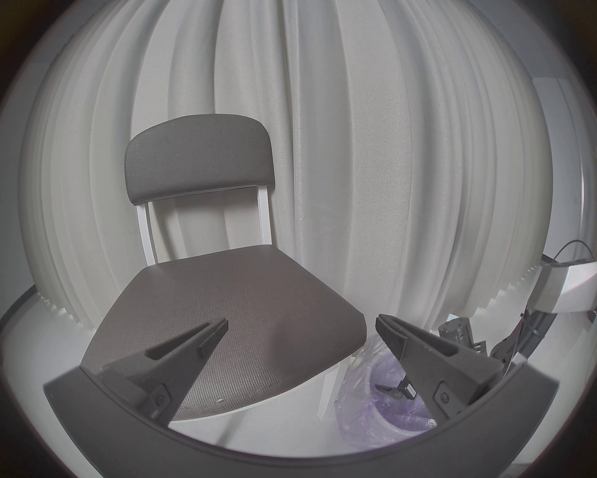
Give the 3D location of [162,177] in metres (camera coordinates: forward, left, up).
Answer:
(0.297, 0.321, 0.149)

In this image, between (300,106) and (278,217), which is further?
(278,217)

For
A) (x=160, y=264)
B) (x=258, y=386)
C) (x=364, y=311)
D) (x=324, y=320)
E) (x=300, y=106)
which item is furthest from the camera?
(x=364, y=311)

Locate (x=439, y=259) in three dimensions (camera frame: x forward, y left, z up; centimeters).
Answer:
(34.9, -38.8, -5.3)

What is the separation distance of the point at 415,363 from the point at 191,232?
51.8cm

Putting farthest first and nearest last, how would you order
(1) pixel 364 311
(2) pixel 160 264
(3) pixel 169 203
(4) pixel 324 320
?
1. (1) pixel 364 311
2. (3) pixel 169 203
3. (2) pixel 160 264
4. (4) pixel 324 320

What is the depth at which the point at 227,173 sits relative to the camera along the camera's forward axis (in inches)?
14.33

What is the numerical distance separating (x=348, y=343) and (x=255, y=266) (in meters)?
0.22

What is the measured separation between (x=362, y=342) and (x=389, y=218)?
0.28 m

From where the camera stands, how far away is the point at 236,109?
1.192 feet

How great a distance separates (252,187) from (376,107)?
1.263 ft

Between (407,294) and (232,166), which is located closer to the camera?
(232,166)

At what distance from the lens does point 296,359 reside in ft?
0.43

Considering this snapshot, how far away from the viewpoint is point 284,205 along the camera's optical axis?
40.0 cm

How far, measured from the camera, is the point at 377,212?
1.150 feet

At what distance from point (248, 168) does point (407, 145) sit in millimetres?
376

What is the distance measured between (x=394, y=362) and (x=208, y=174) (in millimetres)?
646

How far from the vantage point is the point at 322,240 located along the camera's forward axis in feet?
1.17

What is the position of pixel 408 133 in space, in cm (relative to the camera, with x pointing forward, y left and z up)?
(25.9, -23.5, 22.7)

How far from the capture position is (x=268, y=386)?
111mm

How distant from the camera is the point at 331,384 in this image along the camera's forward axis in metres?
0.21

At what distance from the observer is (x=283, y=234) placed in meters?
0.45

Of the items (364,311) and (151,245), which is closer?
(151,245)
